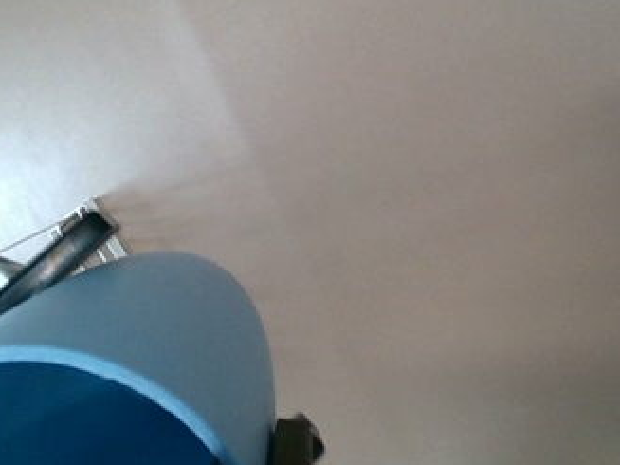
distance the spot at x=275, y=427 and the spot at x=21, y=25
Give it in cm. Around 78.2 centimeters, point to point.
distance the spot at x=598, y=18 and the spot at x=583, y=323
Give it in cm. Around 21.4 centimeters, point to point.
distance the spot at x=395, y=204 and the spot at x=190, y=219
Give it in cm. Around 27.4 centimeters, point to point.
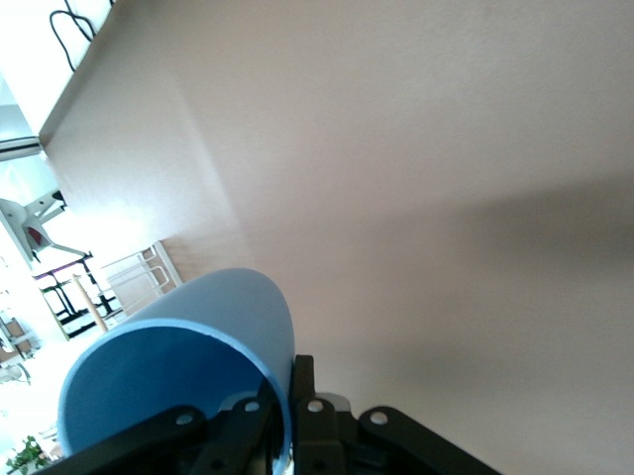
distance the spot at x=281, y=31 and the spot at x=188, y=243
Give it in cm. Around 47.9 centimeters, point to point.
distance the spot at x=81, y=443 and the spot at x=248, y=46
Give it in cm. Around 48.9 centimeters, point to point.
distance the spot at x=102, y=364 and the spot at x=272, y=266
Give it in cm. Around 50.2 centimeters, point to point.
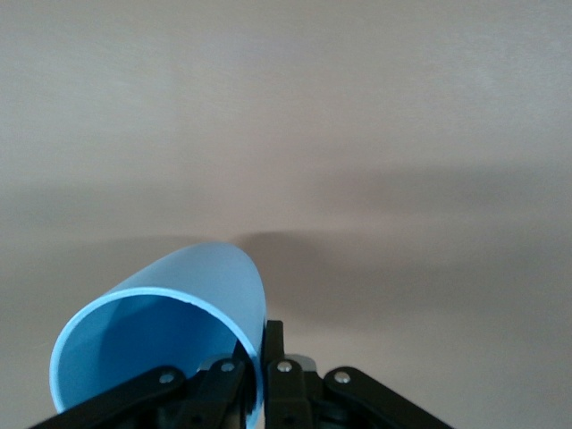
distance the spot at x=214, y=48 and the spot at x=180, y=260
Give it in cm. Around 15.0 centimeters, point to point.
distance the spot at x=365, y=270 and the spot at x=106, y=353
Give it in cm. Around 17.8 centimeters, point to point.
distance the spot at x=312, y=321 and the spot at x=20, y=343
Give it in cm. Around 24.5 centimeters, point to point.
